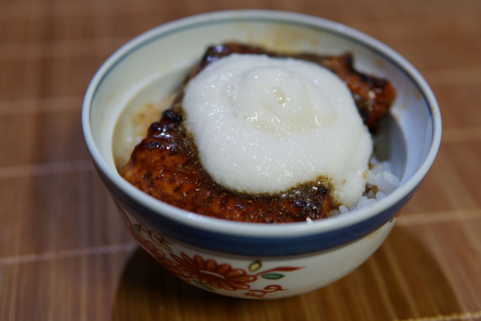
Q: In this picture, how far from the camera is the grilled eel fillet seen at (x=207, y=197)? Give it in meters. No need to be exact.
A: It's 0.21 m away.
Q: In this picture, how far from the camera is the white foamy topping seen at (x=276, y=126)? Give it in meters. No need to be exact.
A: It's 0.22 m away.
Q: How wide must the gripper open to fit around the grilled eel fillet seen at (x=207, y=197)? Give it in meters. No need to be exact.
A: 0.06 m or so.
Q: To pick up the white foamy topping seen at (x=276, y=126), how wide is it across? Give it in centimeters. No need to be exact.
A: roughly 7 cm
